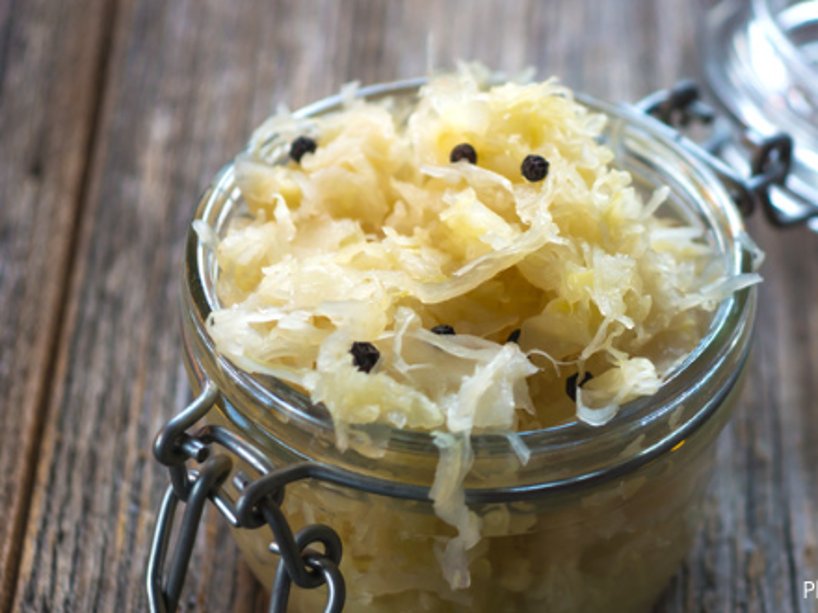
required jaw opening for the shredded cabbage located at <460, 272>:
78 mm.
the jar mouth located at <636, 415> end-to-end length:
85 mm.
